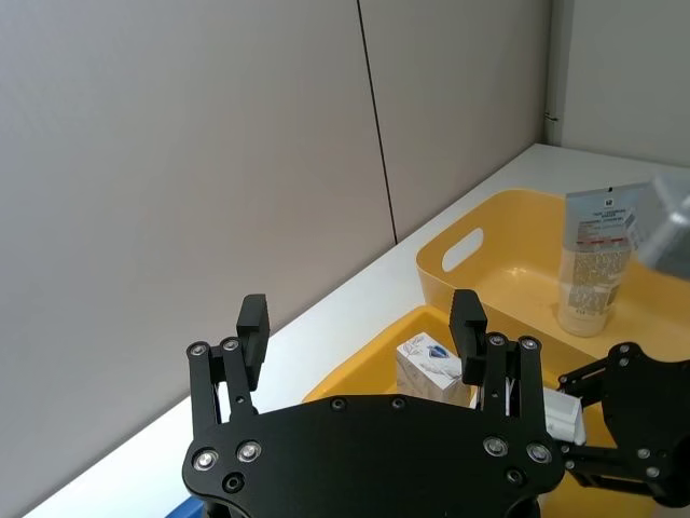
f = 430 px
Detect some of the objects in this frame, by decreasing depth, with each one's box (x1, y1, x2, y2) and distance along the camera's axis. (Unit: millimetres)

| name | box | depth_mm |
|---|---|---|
| yellow plastic bin | [417, 190, 690, 360] | 569 |
| yellow plastic bin | [305, 306, 654, 518] | 424 |
| white small box | [397, 332, 470, 406] | 345 |
| white small box | [469, 383, 586, 446] | 236 |

